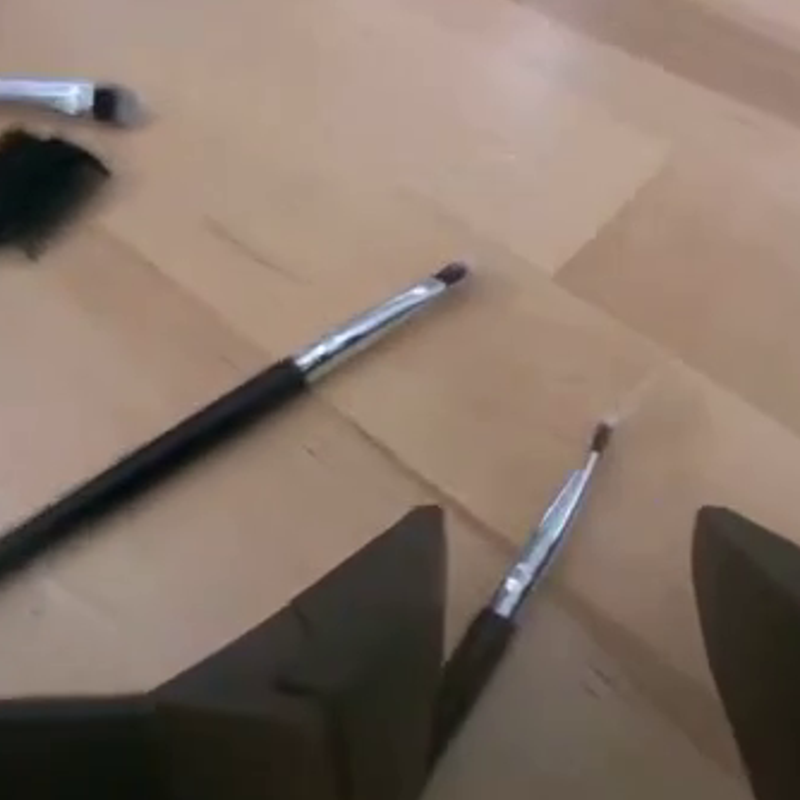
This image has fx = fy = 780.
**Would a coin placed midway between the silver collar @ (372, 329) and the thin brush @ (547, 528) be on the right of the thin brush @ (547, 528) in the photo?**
no

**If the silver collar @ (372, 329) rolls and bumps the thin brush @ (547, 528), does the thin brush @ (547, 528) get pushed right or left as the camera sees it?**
right

